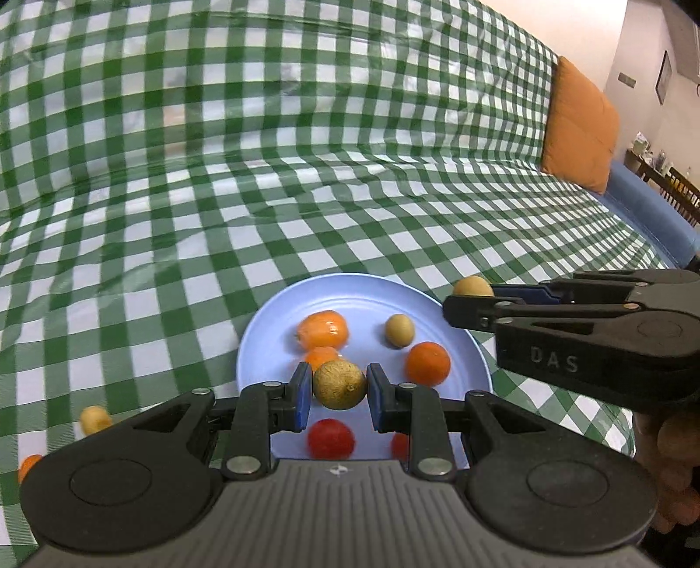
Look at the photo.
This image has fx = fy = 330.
Tell me the distance from the viewpoint to the surface at (x=180, y=235). It's 0.326 m away.
Can you tell how far the surface at (x=71, y=374) is from the camera? Its depth is about 0.189 m.
How far is the surface at (x=400, y=16) located from the surface at (x=71, y=374)? About 0.710 m apart.
I'm trying to figure out if the surface at (x=85, y=294) or the surface at (x=454, y=246) is closer to the camera. Which? The surface at (x=85, y=294), it seems.
Is the surface at (x=400, y=16) nearer than 0.2 m to the camera or not? No
What's the depth to the surface at (x=143, y=265)? About 0.283 m.
Distance of the surface at (x=332, y=26) from the lens? It's about 0.405 m away.
